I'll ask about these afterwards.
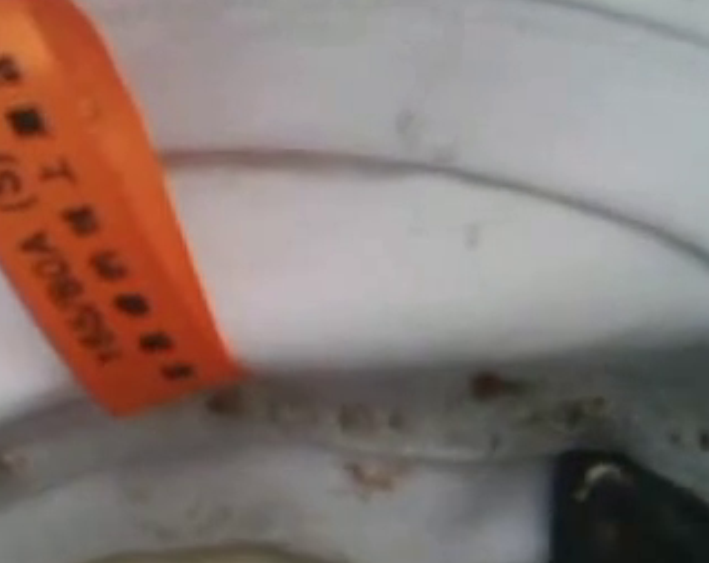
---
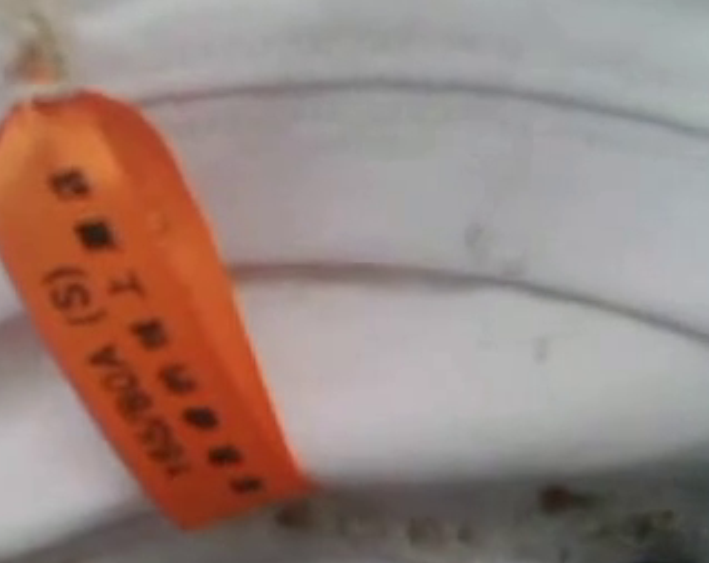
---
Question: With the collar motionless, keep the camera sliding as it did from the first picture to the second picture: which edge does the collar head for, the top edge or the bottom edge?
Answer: The bottom edge

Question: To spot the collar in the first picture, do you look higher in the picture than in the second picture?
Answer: Yes

